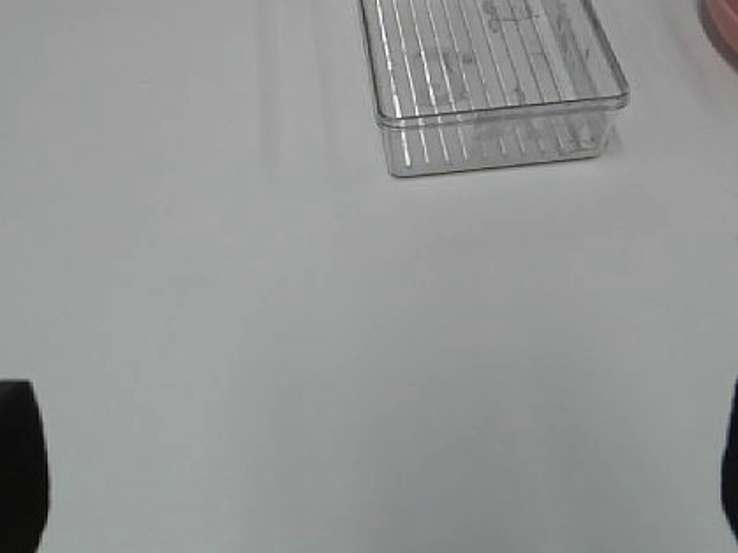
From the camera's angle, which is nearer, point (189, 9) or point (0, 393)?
point (0, 393)

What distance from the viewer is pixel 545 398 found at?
39.6cm

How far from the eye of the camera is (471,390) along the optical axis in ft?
1.312

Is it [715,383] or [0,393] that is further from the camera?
[715,383]

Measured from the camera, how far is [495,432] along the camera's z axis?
387 millimetres

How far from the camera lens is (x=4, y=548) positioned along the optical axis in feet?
0.367

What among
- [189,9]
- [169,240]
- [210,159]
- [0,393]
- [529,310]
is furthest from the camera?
[189,9]

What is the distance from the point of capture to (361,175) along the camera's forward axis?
0.482 meters

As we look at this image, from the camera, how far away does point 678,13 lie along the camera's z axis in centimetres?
55.7

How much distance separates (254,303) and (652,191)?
222 mm

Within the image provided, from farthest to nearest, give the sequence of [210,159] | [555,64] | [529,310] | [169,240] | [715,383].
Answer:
1. [555,64]
2. [210,159]
3. [169,240]
4. [529,310]
5. [715,383]

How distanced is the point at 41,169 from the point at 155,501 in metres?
0.214

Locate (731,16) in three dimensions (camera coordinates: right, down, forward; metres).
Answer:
(0.221, -0.158, 0.518)

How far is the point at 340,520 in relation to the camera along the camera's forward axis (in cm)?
36.6

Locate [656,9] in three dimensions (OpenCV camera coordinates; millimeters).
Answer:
(189, -176, 560)

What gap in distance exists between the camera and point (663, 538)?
35.8cm

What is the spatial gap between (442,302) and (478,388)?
0.050 meters

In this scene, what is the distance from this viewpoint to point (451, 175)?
480mm

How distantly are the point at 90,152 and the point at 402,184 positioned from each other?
0.180 meters

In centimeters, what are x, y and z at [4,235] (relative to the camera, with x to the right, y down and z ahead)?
(-19.1, -2.2, 46.3)

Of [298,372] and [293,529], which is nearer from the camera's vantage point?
[293,529]

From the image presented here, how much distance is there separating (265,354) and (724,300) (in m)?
0.224

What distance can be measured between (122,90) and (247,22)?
9.6cm
